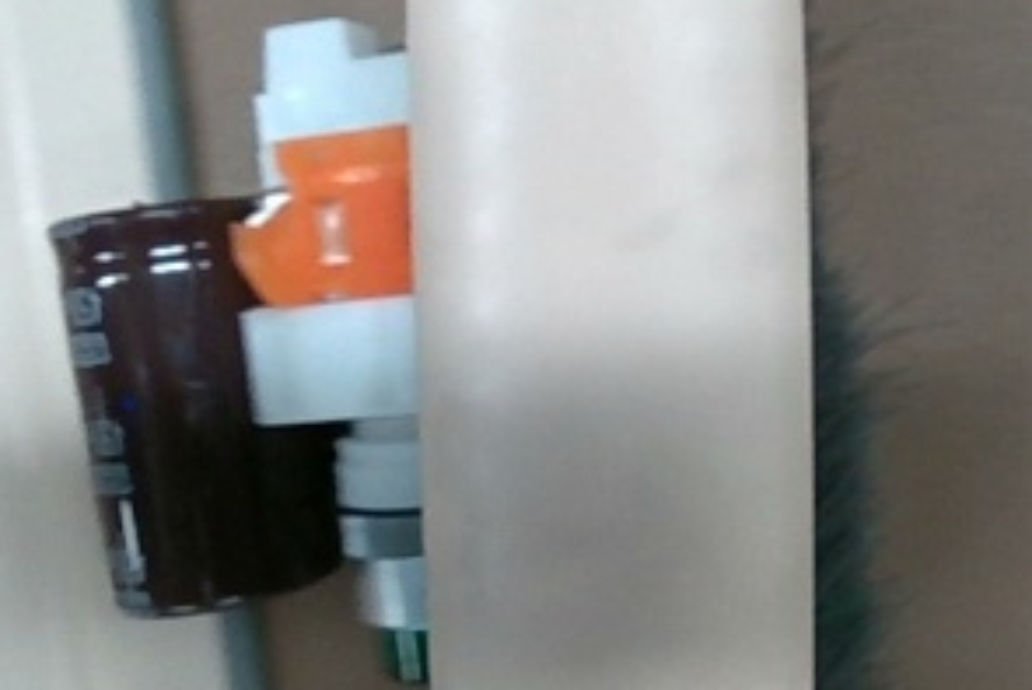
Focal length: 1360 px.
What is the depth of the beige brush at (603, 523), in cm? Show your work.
Real span ≈ 3.7 cm
Edges: (428, 530), (812, 516)
Apparent span = √((812 - 428)² + (530 - 516)²) = 384 px
Depth = focal length × real span / apparent span = 1360 × 3.7 / 384 = 13.1 cm
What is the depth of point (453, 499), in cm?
12.7
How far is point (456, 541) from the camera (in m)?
0.13
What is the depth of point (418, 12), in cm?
12.4
